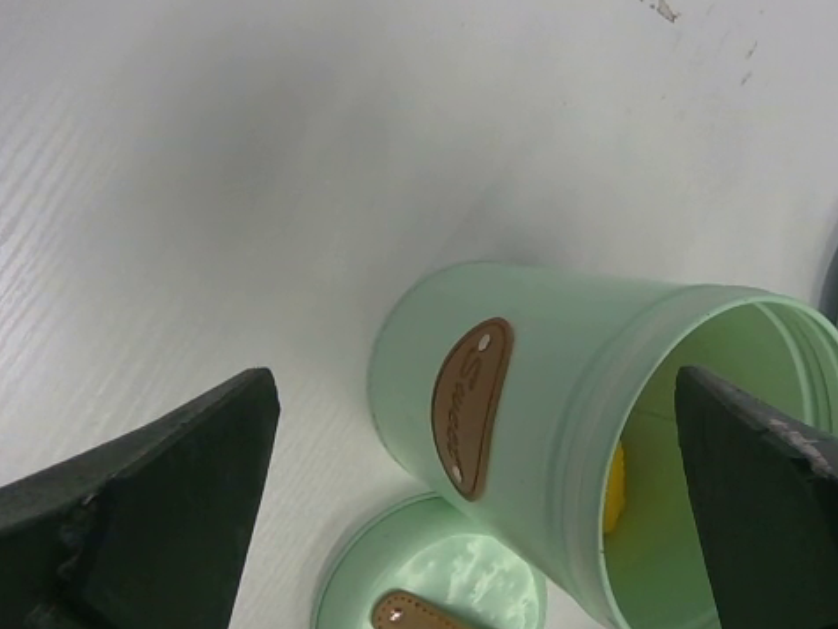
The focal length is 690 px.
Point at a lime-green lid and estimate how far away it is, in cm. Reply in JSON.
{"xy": [423, 548], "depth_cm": 28.5}
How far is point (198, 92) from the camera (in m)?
0.249
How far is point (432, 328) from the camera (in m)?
0.252
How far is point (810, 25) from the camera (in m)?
0.405
